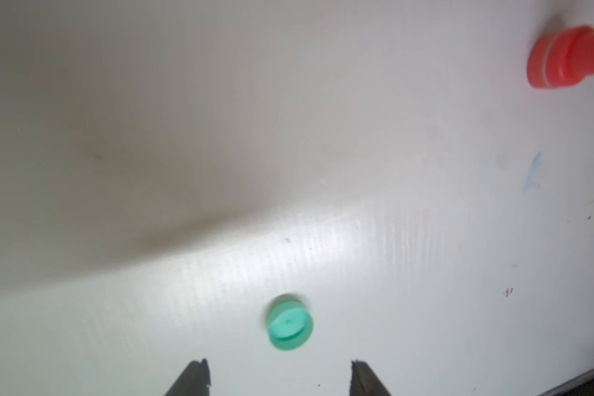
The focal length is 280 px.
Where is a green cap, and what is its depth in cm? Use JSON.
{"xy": [289, 322], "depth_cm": 15.6}
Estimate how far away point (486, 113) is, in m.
0.155
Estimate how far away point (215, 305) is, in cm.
14.4
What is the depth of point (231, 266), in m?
0.140
